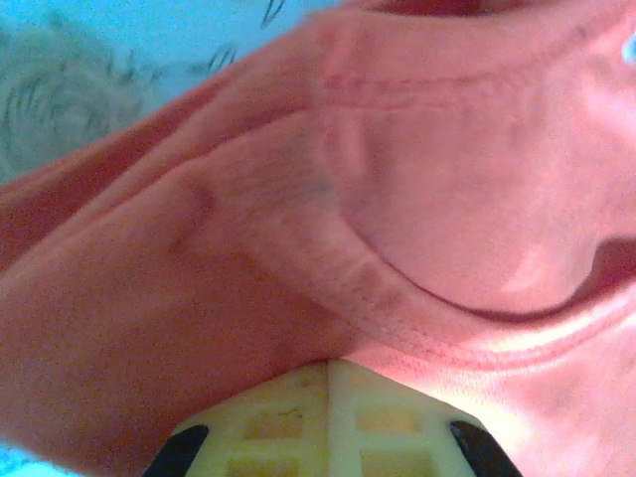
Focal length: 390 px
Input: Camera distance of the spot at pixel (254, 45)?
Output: Approx. 6.9 cm.
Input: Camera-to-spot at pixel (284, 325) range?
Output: Approx. 8.5 cm.
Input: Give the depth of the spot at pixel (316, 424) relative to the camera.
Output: Approx. 6.4 cm.
